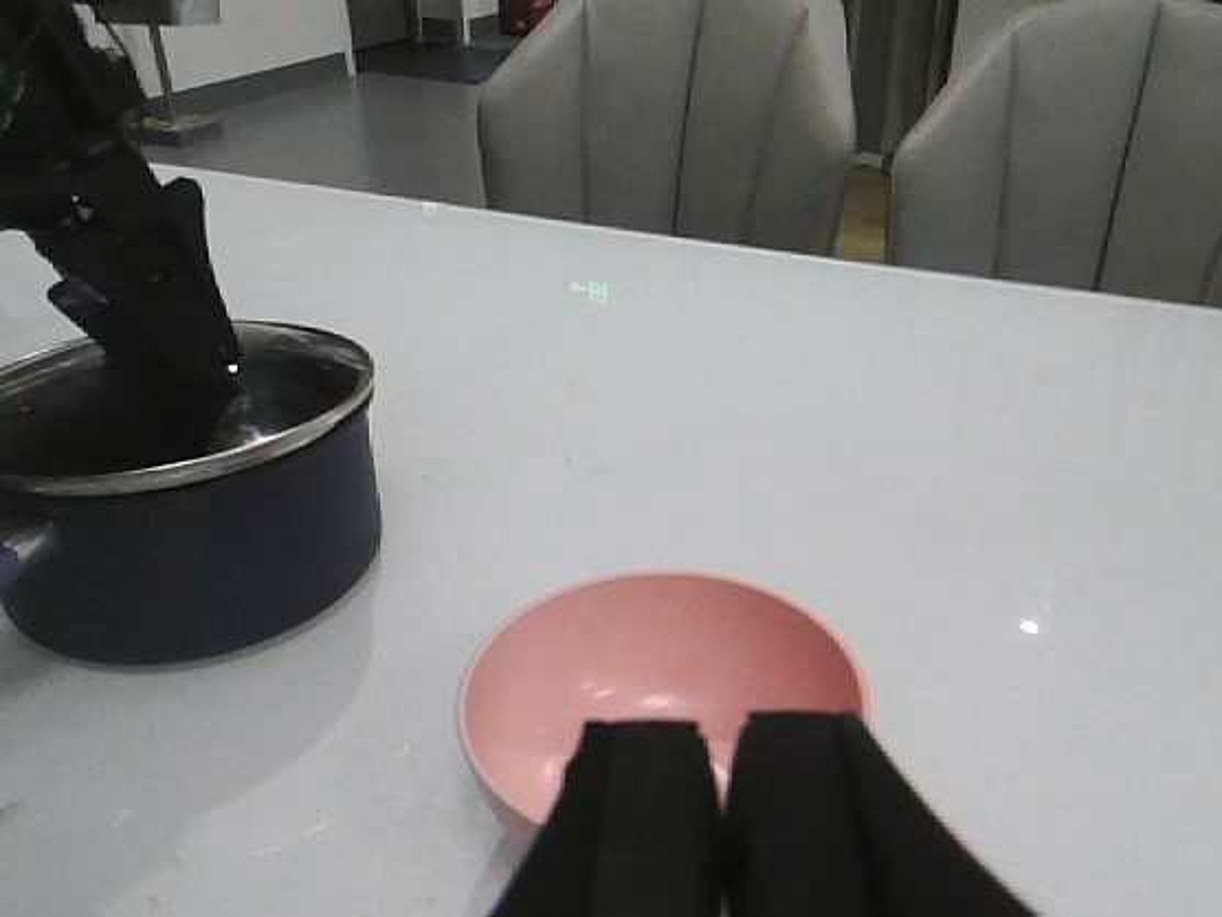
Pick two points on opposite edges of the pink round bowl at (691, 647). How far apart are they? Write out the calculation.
Physical size: about 13.6 cm
Edges: (460, 732), (838, 639)
Apparent size = sqrt((838 - 460)^2 + (732 - 639)^2) = 389 px
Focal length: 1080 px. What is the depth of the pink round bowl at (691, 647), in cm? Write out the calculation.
Depth = focal length * physical size / apparent size = 1080 * 13.6 / 389 = 37.8 cm
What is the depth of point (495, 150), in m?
1.363
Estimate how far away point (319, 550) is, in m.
0.454
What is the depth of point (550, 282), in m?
0.838
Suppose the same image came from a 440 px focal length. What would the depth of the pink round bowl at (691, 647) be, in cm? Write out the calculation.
Depth = focal length * physical size / apparent size = 440 * 13.6 / 389 = 15.4 cm
